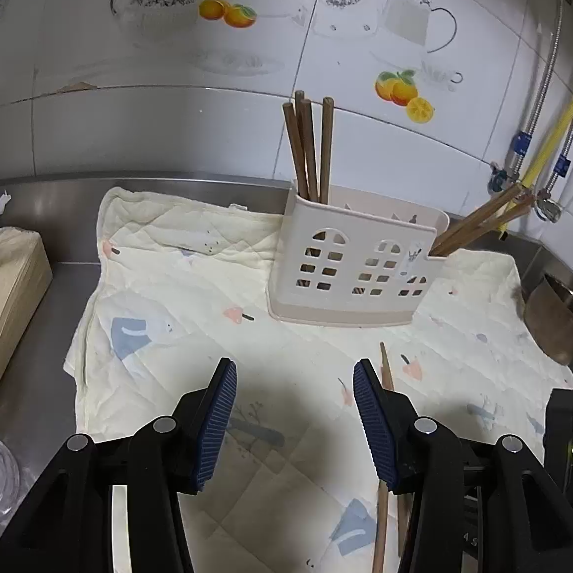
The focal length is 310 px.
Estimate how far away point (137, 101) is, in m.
0.264
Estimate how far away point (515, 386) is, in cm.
32.4
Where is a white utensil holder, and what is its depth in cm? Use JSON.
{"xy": [354, 262], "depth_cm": 29.8}
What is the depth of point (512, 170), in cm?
39.0
